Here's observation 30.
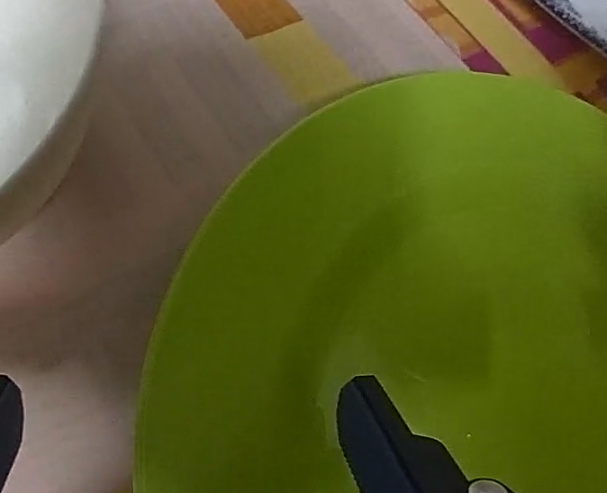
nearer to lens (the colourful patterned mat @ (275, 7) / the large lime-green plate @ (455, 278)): The large lime-green plate.
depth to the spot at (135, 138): 0.157 meters.
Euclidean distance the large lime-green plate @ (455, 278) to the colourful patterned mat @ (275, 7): 0.111 meters.
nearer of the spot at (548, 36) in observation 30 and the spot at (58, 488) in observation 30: The spot at (58, 488) in observation 30.
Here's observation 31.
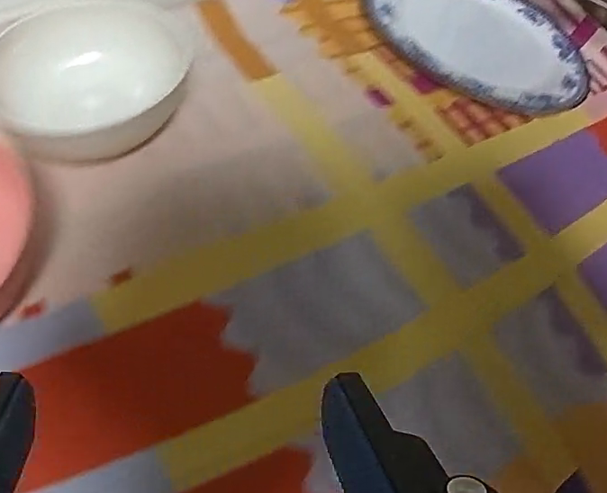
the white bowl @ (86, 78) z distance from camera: 0.325 meters.
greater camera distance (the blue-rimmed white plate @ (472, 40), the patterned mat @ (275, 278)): The blue-rimmed white plate.
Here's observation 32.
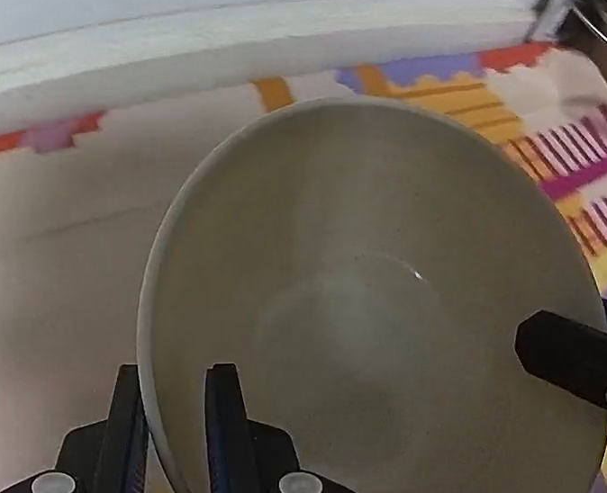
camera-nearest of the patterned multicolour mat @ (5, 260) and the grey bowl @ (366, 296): The grey bowl.
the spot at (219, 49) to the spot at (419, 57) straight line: 0.187 meters.
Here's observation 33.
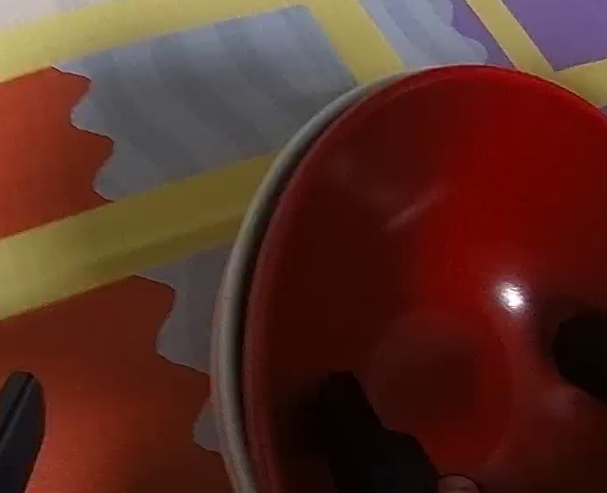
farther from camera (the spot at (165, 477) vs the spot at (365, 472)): The spot at (165, 477).
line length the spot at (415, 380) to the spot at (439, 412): 0.011 meters.
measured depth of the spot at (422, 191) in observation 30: 0.157 meters.
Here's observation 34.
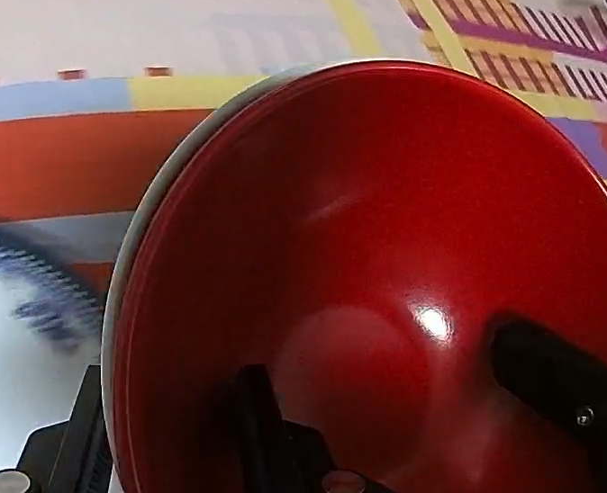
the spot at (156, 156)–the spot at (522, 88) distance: 0.300 meters.
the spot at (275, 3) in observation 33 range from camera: 0.202 meters.
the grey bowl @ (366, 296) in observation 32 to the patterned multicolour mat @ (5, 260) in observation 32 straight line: 0.168 meters.
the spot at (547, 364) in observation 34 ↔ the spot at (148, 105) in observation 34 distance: 0.225 meters.
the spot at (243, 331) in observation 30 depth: 0.127 meters.
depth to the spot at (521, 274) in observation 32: 0.154 meters.
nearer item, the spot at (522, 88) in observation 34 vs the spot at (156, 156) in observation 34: The spot at (156, 156) in observation 34.
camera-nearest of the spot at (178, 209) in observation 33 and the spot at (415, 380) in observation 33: The spot at (415, 380) in observation 33.
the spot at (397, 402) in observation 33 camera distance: 0.129 meters.
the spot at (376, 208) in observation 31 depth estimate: 0.312 meters.
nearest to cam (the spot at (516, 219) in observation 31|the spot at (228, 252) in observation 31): The spot at (228, 252) in observation 31.
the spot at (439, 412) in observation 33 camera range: 0.131 meters.
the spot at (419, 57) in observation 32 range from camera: 0.424 meters.
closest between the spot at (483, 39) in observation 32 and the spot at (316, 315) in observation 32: The spot at (316, 315) in observation 32.
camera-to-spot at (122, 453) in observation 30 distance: 0.126 meters.
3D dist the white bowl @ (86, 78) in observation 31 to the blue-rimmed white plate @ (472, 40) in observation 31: 0.312 meters.
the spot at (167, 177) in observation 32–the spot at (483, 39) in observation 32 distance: 0.336 meters.
